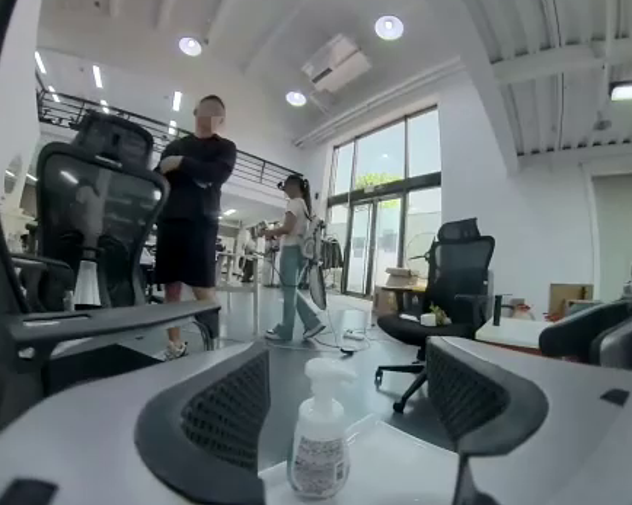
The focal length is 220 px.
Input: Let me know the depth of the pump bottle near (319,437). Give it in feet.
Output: About 0.6 ft.
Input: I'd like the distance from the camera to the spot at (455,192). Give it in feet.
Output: About 10.3 ft.
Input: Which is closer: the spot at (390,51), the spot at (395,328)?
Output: The spot at (395,328).
